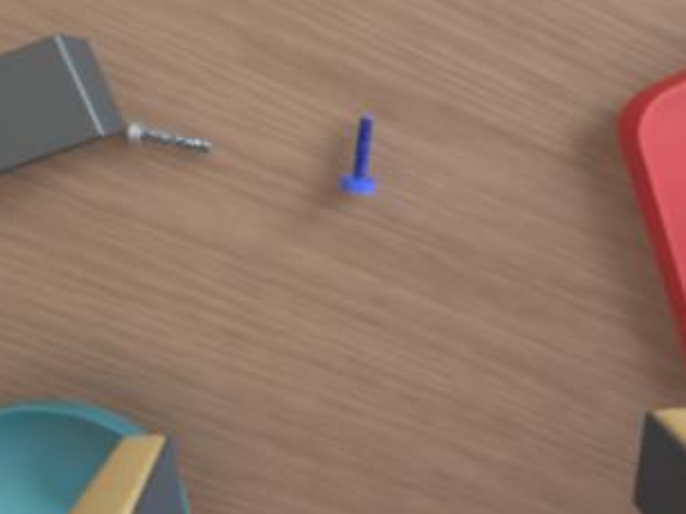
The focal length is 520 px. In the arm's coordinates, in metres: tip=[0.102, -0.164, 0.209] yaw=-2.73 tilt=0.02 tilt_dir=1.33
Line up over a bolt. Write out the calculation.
Bolt: at (359, 161)
Spot straight below the gripper: (355, 190)
Error right in the picture: about 0.004 m
Error up in the picture: about 0.015 m
Picture right, in the arm's axes = (cos(yaw), sin(yaw)) = (cos(-2.73), sin(-2.73)) = (-0.916, -0.400)
Picture up, in the arm's axes = (-sin(yaw), cos(yaw)) = (0.400, -0.916)
Move = error right * picture right + error up * picture up = 0.004 * (-0.916, -0.400) + 0.015 * (0.400, -0.916) = (0.002, -0.015) m
New position = tip + move = (0.102, -0.164) + (0.002, -0.015) = (0.104, -0.179) m
Distance to move = sqrt(0.002^2 + (-0.015)^2) = 0.015 m
Lined up before the move (within 0.02 m)? 0.015 < 0.02, so yes
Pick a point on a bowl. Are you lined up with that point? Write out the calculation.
Bowl: at (14, 485)
Spot straight below the gripper: (355, 190)
Error right in the picture: about -0.231 m
Error up in the picture: about -0.193 m
Picture right, in the arm's axes = (cos(yaw), sin(yaw)) = (cos(-2.73), sin(-2.73)) = (-0.916, -0.400)
Picture up, in the arm's axes = (-sin(yaw), cos(yaw)) = (0.400, -0.916)
Move = error right * picture right + error up * picture up = -0.231 * (-0.916, -0.400) + (-0.193) * (0.400, -0.916) = (0.134, 0.269) m
New position = tip + move = (0.102, -0.164) + (0.134, 0.269) = (0.236, 0.105) m
Distance to move = sqrt(0.134^2 + 0.269^2) = 0.301 m
Lined up (within 0.02 m)? 0.301 >= 0.02, so no
